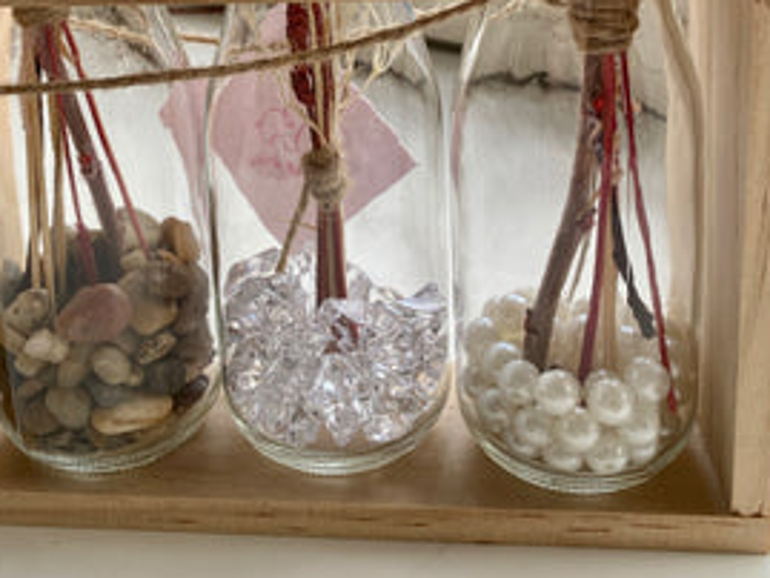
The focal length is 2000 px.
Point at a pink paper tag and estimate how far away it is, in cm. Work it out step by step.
Position in the image: (281, 147)
Edge pixels: (164, 118), (410, 170)
Size in the image = √((410 − 164)² + (170 − 118)²) = 251 px
Actual size ≈ 6.4 cm
Distance from the camera = focal length × actual size ÷ size in the image = 2000 × 6.4 ÷ 251 = 51.0 cm
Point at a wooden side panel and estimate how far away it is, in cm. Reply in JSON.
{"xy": [745, 233], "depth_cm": 47.9}
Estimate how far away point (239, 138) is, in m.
0.510
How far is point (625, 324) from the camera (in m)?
0.501
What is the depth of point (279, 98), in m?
0.504
